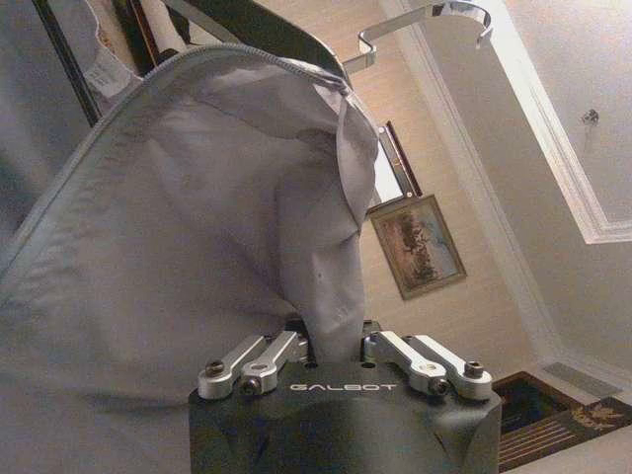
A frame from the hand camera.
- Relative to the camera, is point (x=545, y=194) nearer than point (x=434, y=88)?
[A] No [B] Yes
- B
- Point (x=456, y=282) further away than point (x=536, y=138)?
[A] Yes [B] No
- A
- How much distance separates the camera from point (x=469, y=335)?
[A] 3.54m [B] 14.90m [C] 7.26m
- A
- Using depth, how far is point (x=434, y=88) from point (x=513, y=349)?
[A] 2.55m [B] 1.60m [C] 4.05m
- A
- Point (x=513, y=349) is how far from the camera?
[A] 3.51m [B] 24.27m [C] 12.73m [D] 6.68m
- A
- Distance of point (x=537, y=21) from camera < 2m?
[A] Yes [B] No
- B
